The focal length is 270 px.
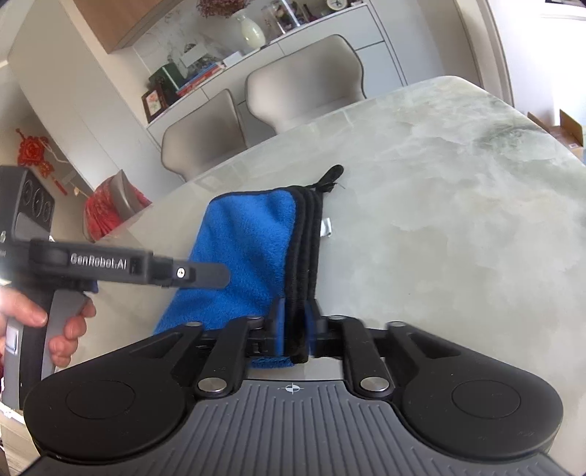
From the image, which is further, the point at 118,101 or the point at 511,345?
the point at 118,101

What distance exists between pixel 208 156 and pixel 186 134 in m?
0.15

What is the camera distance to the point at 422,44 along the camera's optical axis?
33.23 inches

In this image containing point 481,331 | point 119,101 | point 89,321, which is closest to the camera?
point 481,331

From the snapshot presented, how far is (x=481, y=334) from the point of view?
114 millimetres

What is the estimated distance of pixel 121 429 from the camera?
0.04m

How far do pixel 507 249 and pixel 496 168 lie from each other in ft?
0.30

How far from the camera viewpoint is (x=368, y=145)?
12.18 inches

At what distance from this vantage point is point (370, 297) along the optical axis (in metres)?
0.17

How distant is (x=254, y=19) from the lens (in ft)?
3.40

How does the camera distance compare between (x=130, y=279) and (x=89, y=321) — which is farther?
(x=89, y=321)

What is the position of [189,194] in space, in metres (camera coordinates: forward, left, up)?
(0.528, 0.213, 0.097)

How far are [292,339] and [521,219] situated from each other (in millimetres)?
172

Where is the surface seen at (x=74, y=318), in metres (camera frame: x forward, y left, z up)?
(0.145, 0.158, -0.055)

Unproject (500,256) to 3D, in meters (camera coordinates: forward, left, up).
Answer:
(0.135, -0.128, -0.009)

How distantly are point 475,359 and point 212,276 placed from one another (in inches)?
6.67

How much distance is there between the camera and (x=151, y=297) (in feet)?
1.03

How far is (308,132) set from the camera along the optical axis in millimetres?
443

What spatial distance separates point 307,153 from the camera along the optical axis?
0.38 m

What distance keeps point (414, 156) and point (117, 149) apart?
5.570ft

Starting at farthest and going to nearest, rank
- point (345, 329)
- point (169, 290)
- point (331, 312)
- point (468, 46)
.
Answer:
point (468, 46) > point (169, 290) > point (331, 312) > point (345, 329)

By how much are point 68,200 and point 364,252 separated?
11.561 feet

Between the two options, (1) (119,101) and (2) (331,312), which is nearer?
(2) (331,312)
